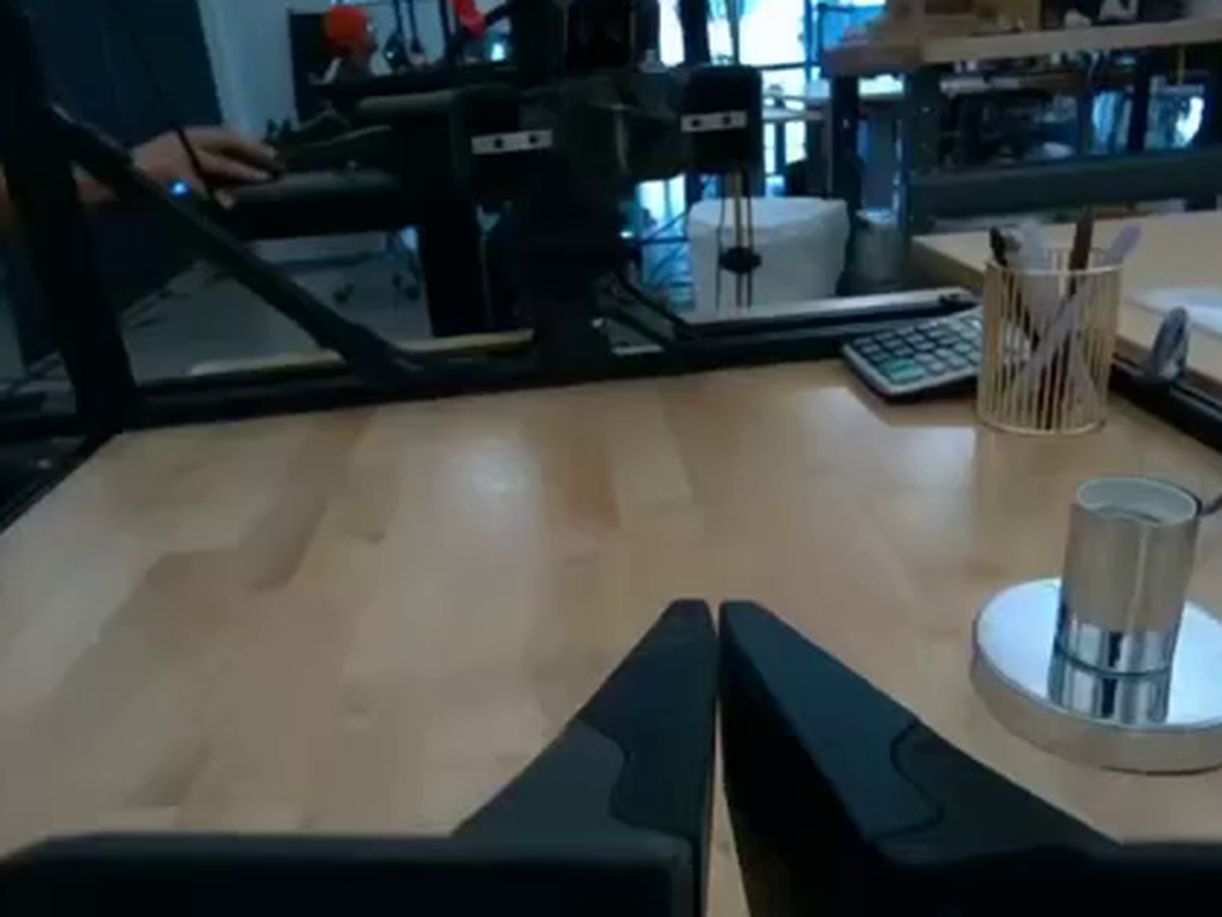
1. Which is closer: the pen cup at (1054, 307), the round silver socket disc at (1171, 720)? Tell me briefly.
Looks like the round silver socket disc.
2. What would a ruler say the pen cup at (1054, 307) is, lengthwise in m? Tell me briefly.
0.118 m end to end.
